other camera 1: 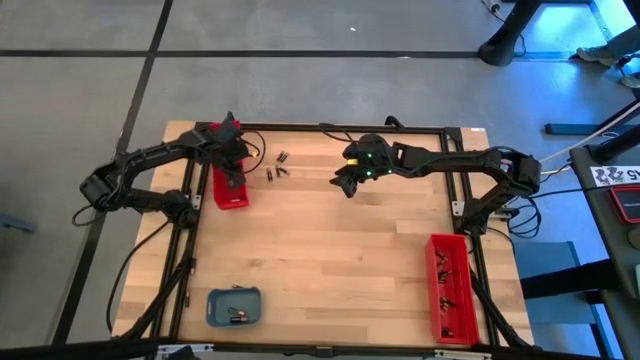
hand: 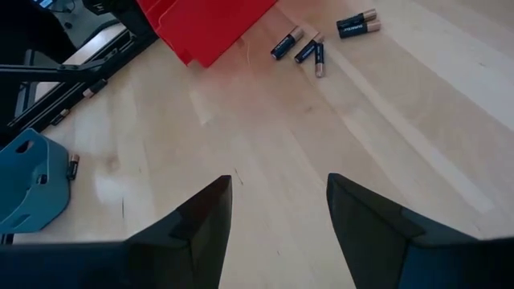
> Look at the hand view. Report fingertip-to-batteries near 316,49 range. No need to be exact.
24 centimeters
